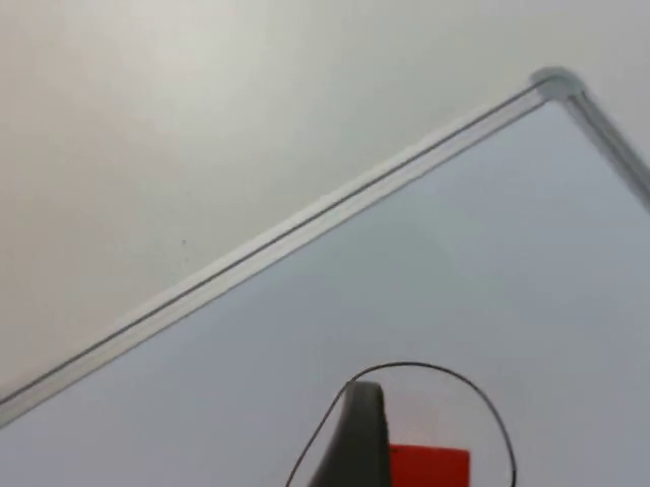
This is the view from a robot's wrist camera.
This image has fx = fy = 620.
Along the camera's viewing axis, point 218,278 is 320 mm out.
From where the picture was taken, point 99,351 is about 310 mm away.
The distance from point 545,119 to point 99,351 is 269 mm.
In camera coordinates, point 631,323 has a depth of 315 mm.
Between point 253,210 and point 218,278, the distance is 43 mm.
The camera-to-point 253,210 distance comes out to 335 mm.
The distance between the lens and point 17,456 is 295 mm.
